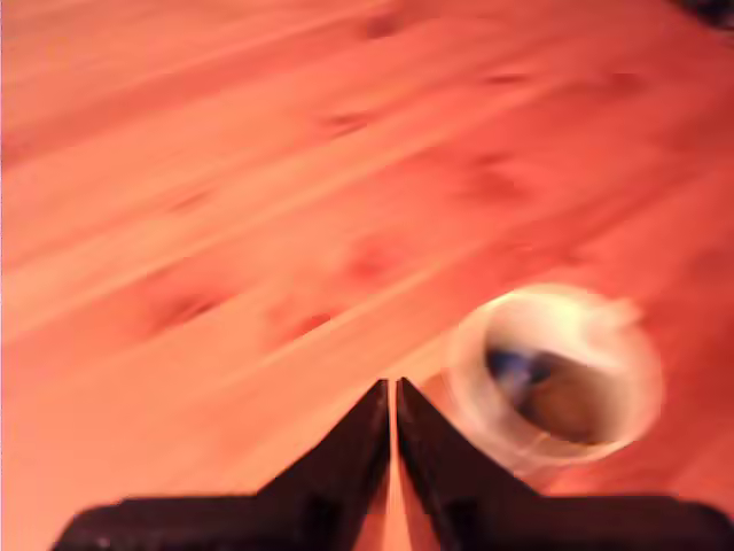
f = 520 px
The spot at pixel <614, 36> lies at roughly 52.9 centimeters from the camera.
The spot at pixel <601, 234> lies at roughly 38.4 centimeters from the camera.
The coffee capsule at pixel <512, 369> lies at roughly 28.2 centimeters from the camera.
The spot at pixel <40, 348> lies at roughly 31.1 centimeters from the camera.
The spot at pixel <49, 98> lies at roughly 43.2 centimeters from the camera.
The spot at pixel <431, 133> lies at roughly 43.5 centimeters from the camera.
